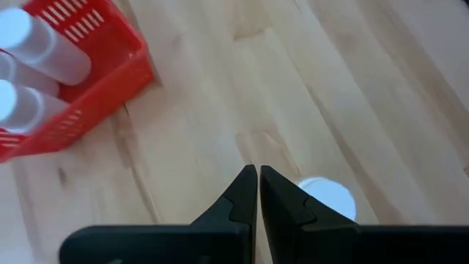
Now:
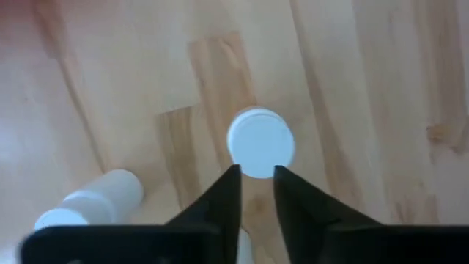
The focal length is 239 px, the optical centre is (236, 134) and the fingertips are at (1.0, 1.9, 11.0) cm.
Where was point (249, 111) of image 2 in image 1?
[300, 182]
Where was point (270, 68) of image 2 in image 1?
[304, 141]
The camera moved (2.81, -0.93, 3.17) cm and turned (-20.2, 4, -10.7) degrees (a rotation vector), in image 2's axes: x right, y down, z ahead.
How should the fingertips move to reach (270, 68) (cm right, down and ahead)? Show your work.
Same point in image 1: (304, 141)
Lens distortion: small
Without the rotation = (304, 141) rotated by (20.2, -4, 10.7) degrees = (294, 67)
Parallax in x = 294 - 270 = 24 px
Pixels from centre = 294 - 236 = 58 px
Depth = (focal length × move right - pixels from centre × move ahead) / parallax = (239 × 2.81 - 58 × 3.17) / 24 = (671.59 - 183.86) / 24 = 487.73 / 24 = 20.3 cm
Right of the camera = (x - centre x) × depth / focal length = (270 - 236) × 20.3 / 239 = 2.9 cm
Down from the camera = (y - centre y) × depth / focal length = (68 - 134) × 20.3 / 239 = -5.6 cm
From the fingertips = (right, down, depth) - fingertips = (2.9, -5.6, 20.3) - (1.0, 1.9, 11.0) = (1.9, -7.5, 9.3) cm
Would closing now pinch that exact spot? no
